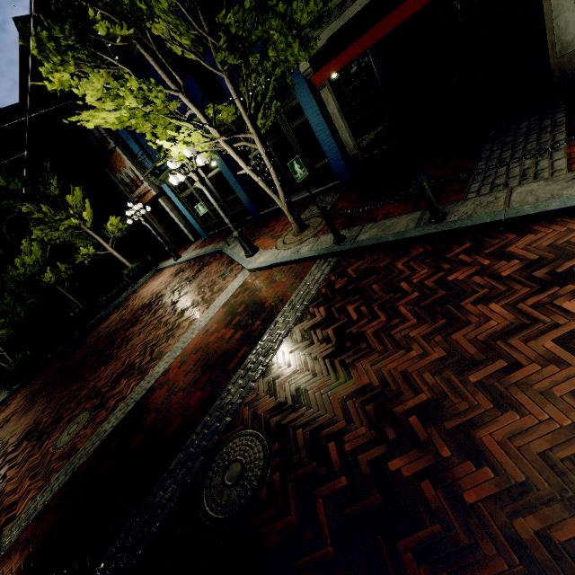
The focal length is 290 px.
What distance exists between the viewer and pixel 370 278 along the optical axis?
4.88m

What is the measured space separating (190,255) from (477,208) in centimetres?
1318

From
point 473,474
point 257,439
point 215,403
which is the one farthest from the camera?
point 215,403

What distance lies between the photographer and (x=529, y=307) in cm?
294

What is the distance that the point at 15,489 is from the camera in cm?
611

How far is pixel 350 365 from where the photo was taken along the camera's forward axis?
366cm

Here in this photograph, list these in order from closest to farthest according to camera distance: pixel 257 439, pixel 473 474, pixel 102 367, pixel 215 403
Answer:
1. pixel 473 474
2. pixel 257 439
3. pixel 215 403
4. pixel 102 367

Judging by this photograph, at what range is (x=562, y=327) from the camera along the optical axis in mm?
2629

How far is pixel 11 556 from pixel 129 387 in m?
3.04

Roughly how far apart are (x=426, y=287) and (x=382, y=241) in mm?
1556

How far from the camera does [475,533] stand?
195 centimetres

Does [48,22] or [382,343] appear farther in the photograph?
[48,22]

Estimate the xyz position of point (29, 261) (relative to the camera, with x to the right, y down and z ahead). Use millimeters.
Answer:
(-12676, -1257, 14109)

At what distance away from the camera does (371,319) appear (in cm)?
409

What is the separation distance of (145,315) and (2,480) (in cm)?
571

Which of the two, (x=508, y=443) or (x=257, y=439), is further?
(x=257, y=439)

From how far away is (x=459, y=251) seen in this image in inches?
164

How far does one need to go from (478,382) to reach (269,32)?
5.46m

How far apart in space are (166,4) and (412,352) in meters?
6.83

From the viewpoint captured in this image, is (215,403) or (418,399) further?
(215,403)

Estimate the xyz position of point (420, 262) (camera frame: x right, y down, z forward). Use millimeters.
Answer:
(2067, -383, 4453)

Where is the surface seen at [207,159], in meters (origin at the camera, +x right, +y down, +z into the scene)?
(-2.14, -3.44, 7.72)

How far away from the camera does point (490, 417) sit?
2408 mm
